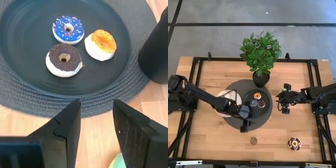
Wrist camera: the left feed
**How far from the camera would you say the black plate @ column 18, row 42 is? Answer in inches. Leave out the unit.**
8.7

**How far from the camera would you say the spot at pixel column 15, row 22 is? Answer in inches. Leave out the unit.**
8.9

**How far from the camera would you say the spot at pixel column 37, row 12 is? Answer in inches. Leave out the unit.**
9.6

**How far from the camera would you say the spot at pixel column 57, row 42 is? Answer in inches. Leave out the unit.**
9.3

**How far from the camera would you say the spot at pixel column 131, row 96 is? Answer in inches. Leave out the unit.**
9.3

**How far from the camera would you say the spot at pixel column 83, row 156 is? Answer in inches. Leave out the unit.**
7.6

